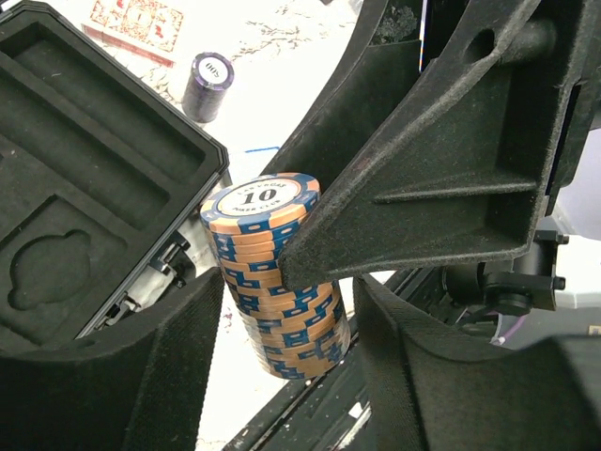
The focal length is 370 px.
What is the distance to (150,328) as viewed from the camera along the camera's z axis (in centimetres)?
8.6

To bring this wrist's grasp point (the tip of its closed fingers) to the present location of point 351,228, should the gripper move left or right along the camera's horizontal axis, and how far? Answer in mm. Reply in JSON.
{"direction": "right", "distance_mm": 21}

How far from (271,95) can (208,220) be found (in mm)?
365

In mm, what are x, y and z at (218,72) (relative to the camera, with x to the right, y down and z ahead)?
(-80, -147, 342)

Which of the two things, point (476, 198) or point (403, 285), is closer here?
point (476, 198)

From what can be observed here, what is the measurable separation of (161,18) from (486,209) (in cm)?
39.4

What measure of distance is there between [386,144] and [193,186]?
0.250 metres

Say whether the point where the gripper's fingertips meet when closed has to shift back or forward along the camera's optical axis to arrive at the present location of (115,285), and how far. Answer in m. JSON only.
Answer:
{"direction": "forward", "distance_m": 0.130}

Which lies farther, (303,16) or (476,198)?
(303,16)

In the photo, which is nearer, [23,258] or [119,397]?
[119,397]

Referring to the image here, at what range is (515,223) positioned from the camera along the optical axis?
117 mm

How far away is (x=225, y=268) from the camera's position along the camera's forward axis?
11.8cm

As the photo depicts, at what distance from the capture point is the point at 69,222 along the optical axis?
285mm

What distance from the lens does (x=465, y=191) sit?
109 mm

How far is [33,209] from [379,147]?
27.6cm

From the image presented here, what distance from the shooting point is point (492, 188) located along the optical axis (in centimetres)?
10.9

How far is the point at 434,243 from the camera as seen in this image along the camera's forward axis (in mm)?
121

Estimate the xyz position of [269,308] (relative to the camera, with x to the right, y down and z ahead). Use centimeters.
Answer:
(-1.1, 2.5, 11.8)

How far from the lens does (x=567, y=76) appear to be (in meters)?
0.093

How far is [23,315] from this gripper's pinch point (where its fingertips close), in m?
0.229

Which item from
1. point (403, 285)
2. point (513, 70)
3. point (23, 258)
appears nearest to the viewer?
point (513, 70)

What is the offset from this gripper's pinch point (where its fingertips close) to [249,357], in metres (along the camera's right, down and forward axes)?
(-0.048, 0.110, 0.223)

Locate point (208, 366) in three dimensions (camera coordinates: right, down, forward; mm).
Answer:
(-33, 48, 127)

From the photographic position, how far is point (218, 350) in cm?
36.0

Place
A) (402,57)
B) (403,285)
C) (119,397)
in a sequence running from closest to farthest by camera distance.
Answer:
(119,397), (402,57), (403,285)

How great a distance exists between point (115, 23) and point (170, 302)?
0.368 metres

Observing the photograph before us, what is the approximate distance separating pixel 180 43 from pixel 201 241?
209 millimetres
